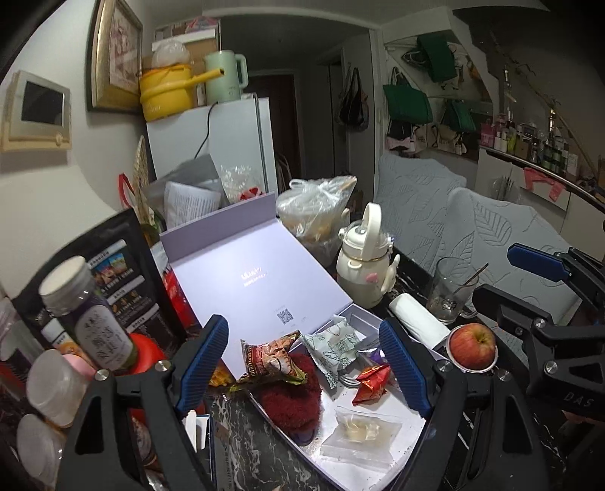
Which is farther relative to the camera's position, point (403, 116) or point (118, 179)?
point (403, 116)

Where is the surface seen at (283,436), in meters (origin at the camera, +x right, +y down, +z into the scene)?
(-0.020, 0.208, 0.207)

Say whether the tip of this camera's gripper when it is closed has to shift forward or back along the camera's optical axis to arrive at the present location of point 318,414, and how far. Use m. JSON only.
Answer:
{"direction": "forward", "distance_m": 0.083}

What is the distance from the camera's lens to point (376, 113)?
61.76 inches

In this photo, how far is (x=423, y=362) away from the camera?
3.11 inches

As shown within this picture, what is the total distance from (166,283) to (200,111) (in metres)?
0.69

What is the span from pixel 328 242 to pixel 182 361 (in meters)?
0.44

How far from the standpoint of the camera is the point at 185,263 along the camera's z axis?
34.6 centimetres

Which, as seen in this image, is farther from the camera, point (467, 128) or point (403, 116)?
point (467, 128)

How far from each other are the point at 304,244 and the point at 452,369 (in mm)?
411

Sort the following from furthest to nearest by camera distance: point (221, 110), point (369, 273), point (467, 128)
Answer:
point (467, 128) → point (221, 110) → point (369, 273)

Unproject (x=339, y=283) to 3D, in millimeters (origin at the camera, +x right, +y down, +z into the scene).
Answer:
(71, 52, 427)

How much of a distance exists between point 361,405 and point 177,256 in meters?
0.36

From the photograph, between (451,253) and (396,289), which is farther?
(451,253)

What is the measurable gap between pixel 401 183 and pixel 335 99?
2.34 m

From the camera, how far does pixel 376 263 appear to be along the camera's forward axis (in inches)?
14.59

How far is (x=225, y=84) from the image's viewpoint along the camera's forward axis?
27.52 inches

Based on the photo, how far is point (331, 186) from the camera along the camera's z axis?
1.559ft

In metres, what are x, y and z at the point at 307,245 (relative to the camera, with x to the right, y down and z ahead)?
(0.012, -0.021, 0.476)

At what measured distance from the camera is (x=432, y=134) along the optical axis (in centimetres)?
180.6

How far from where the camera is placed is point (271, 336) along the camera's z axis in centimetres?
30.9

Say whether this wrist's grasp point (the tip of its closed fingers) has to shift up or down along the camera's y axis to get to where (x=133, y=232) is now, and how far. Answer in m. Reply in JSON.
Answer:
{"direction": "up", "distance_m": 0.065}

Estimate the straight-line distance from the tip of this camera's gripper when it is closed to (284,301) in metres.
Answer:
0.22

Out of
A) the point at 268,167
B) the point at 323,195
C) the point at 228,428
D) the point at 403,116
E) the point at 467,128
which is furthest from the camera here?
the point at 467,128

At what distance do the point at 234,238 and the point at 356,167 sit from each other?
7.105ft

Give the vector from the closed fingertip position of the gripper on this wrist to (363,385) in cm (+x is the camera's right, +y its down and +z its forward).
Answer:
(8.3, 13.7, 13.6)

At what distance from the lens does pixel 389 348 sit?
10.2 centimetres
